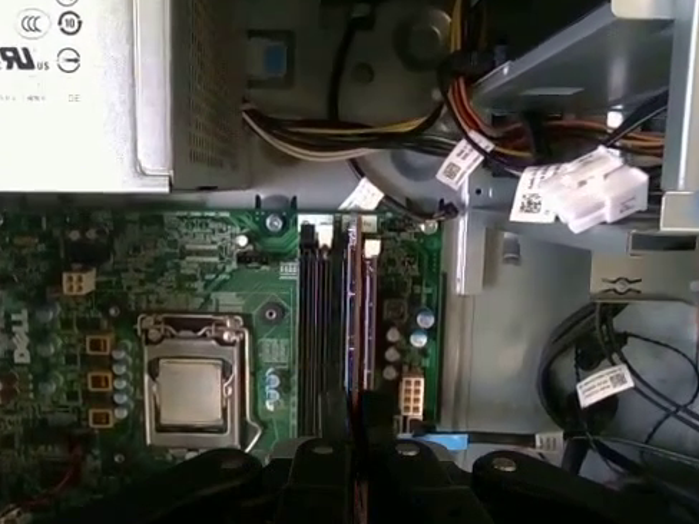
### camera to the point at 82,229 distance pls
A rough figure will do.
Approximately 26 cm.

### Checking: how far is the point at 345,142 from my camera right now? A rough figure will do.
Approximately 26 cm.

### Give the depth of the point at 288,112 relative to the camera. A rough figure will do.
Approximately 27 cm.

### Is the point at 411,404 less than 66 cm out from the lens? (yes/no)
Yes.

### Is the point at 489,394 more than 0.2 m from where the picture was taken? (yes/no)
Yes.

